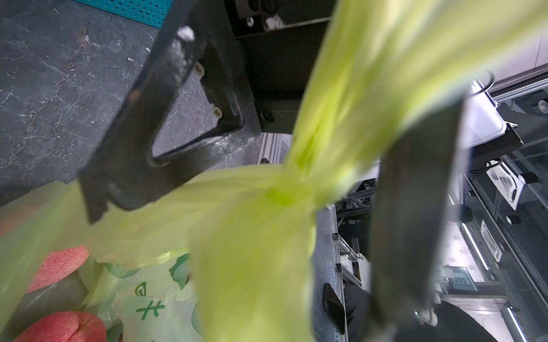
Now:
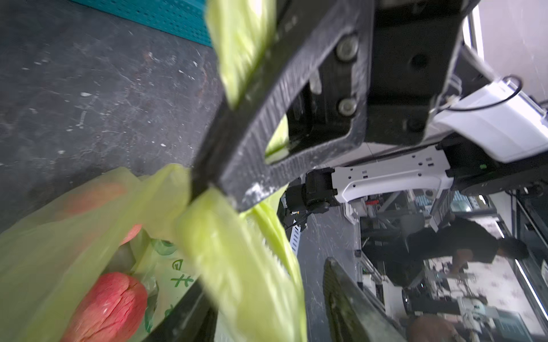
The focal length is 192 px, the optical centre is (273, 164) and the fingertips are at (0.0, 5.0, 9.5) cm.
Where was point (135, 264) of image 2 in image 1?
[88, 295]
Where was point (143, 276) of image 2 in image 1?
[100, 307]
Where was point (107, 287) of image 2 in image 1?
[47, 336]
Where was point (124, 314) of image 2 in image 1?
out of view
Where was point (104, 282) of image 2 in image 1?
[42, 330]
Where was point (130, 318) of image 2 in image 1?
out of view
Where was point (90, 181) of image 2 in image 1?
[11, 202]
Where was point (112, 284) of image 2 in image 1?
[54, 330]
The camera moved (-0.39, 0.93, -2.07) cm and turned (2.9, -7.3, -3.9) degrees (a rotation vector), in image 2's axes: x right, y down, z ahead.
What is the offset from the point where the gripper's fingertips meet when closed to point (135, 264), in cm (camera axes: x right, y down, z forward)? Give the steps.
Same point in image 1: (88, 295)
Lens distortion: small
Without the rotation = (88, 295) rotated by (-2.9, 7.3, 3.9) degrees = (118, 283)
Parallax in y = 283 − 264 = 19 px
Pixels from centre = 283 − 164 = 119 px
Depth = (focal length × move down − pixels from centre × move ahead) / parallax = (192 × 0.93 − 119 × (-2.07)) / 19 = (178.56 − (-246.33)) / 19 = 424.89 / 19 = 22.4 cm
Right of the camera ≈ -16.1 cm
Down from the camera ≈ 11.1 cm
Offset = (right, down, depth) − fingertips = (-16.1, 11.1, 22.4) − (0.0, 5.0, 9.5) = (-16.1, 6.1, 12.9) cm
Would the fingertips close on that exact spot? no
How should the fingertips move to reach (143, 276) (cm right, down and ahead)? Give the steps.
Same point in image 1: (100, 307)
Lens distortion: small
Without the rotation = (100, 307) rotated by (-2.9, 7.3, 3.9) degrees = (126, 296)
Parallax in y = 296 − 276 = 20 px
Pixels from centre = 296 − 164 = 132 px
Depth = (focal length × move down − pixels from centre × move ahead) / parallax = (192 × 0.93 − 132 × (-2.07)) / 20 = (178.56 − (-273.24)) / 20 = 451.8 / 20 = 22.6 cm
Right of the camera ≈ -15.3 cm
Down from the camera ≈ 12.5 cm
Offset = (right, down, depth) − fingertips = (-15.3, 12.5, 22.6) − (0.0, 5.0, 9.5) = (-15.3, 7.5, 13.1) cm
Would the fingertips close on that exact spot? no
